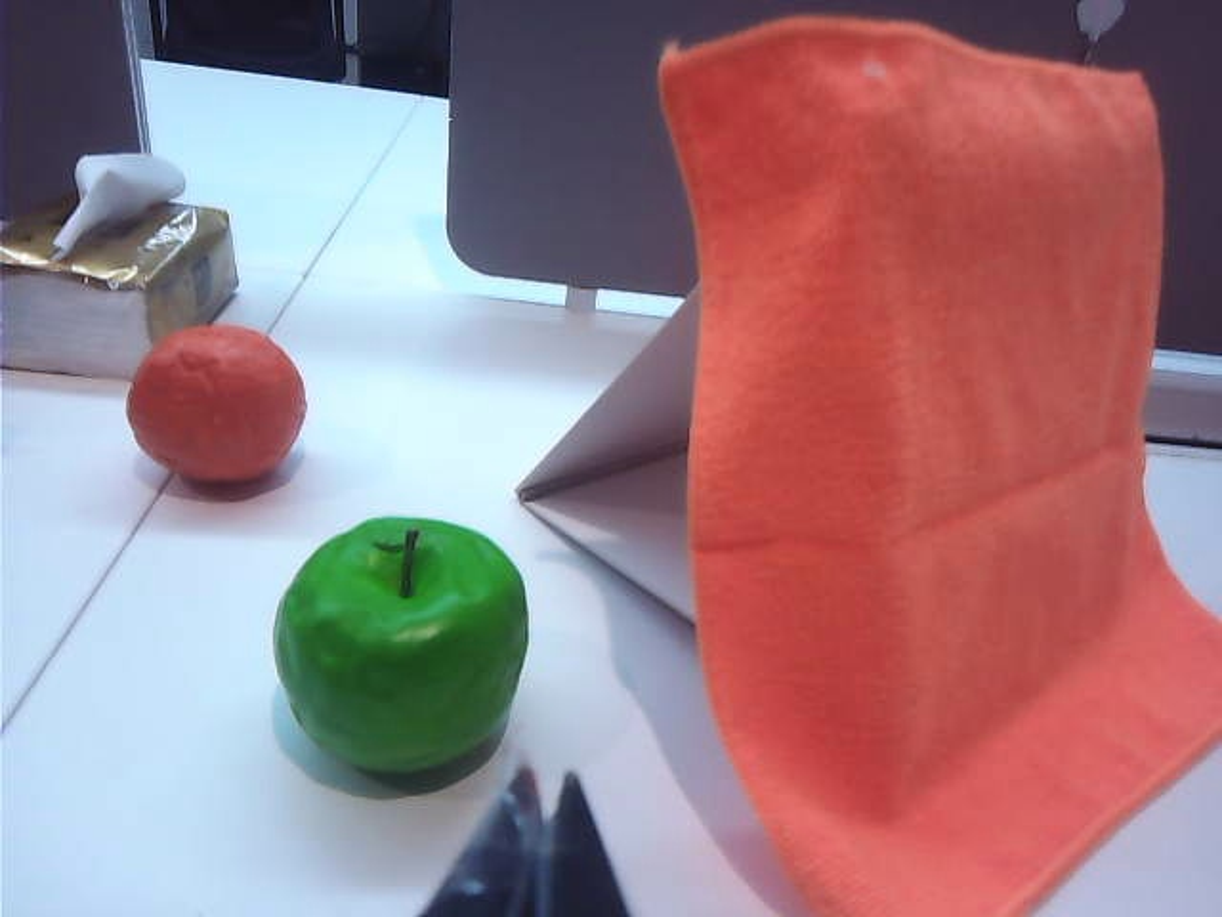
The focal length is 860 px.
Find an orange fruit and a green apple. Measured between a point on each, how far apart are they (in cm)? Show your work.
Orange fruit: pixel (216, 402), depth ≈ 37.1 cm
Green apple: pixel (401, 650), depth ≈ 25.4 cm
Gap across the image ≈ 13.6 cm
Depth gap = 37.1 − 25.4 = 11.7 cm
Distance = √(gap across the image² + depth gap²) = √(13.6² + 11.7²) = 17.9 cm
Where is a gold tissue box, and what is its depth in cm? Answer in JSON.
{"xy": [115, 287], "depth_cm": 45.0}
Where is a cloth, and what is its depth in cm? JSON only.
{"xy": [917, 459], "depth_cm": 26.8}
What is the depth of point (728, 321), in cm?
26.0
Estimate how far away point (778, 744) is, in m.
0.276
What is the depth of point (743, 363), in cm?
25.6
